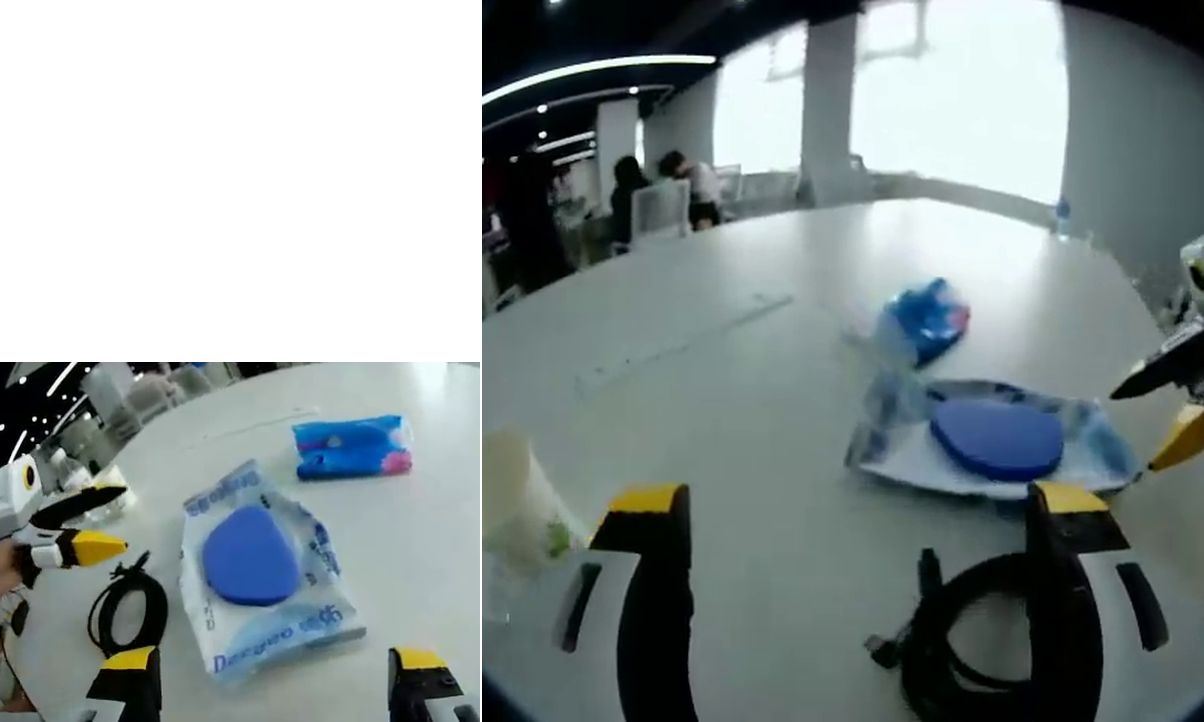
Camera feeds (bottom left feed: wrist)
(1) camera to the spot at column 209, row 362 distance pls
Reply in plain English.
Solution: The camera is 2373 mm from the spot at column 209, row 362.
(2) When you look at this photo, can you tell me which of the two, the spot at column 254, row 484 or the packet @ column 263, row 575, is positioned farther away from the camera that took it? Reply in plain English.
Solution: The spot at column 254, row 484 is the farther one.
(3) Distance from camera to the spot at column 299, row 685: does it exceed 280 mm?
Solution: No.
